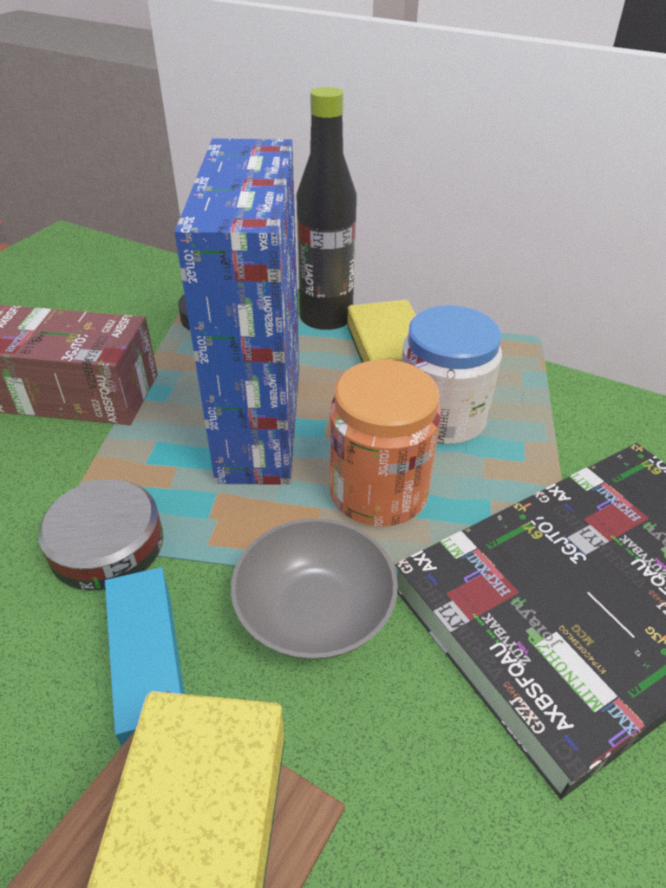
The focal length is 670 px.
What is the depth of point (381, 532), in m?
0.528
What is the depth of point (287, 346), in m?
0.502
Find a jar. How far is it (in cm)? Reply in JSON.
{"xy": [457, 365], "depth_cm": 54.1}
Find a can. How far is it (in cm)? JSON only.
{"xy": [101, 533], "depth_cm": 47.9}
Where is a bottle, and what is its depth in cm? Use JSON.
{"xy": [326, 218], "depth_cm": 64.8}
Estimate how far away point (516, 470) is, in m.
0.579
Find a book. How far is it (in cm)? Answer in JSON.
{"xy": [559, 614], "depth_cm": 44.5}
